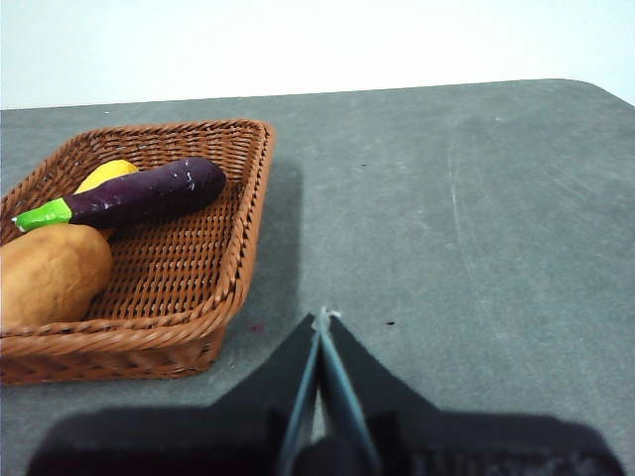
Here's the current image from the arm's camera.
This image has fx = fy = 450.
[INFO] the eggplant at 140,194 width across: 0.03 m
[INFO] true length of the eggplant at 140,194: 0.16 m
[INFO] nearer item, the eggplant at 140,194 vs the potato at 50,275: The potato
[INFO] the corn cob at 107,176 depth (from camera): 0.37 m
